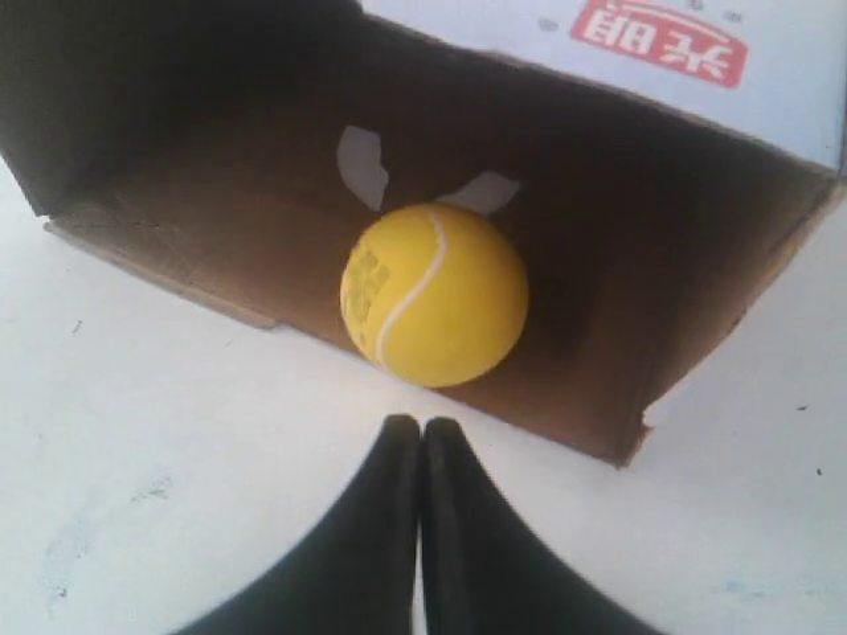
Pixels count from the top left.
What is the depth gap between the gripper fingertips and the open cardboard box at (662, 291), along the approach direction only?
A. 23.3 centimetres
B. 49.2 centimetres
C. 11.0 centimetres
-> C
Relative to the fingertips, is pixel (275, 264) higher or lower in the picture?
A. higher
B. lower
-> A
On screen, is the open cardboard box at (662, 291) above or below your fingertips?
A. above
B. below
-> A
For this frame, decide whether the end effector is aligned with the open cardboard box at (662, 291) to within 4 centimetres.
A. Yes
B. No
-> B
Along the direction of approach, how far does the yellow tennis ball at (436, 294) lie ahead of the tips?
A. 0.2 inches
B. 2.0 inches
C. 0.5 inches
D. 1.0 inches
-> B
